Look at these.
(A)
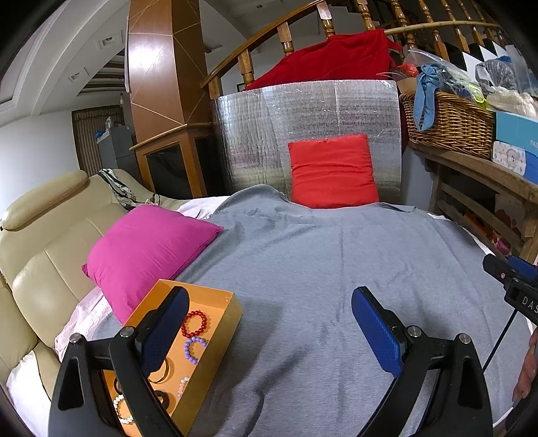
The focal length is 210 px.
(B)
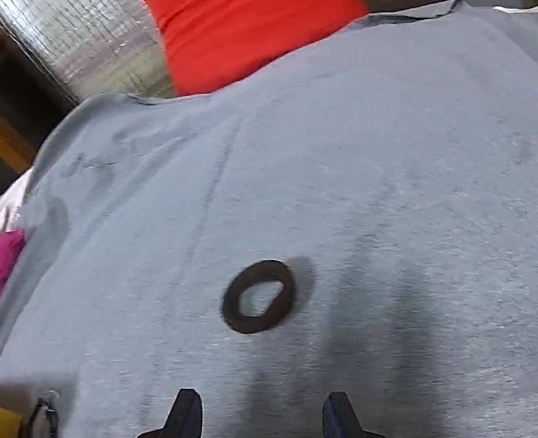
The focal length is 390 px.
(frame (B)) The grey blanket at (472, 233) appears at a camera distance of one hundred ninety-seven millimetres.
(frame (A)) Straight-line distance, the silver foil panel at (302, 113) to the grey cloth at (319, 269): eight hundred nineteen millimetres.
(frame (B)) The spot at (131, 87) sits nine hundred seventy-nine millimetres from the camera.
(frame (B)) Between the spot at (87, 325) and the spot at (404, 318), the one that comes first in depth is the spot at (404, 318).
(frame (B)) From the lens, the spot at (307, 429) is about one hundred sixty-four millimetres away.
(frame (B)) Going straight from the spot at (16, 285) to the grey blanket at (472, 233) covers five hundred sixty-five millimetres.
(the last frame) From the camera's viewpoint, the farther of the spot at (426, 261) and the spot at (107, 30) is the spot at (107, 30).
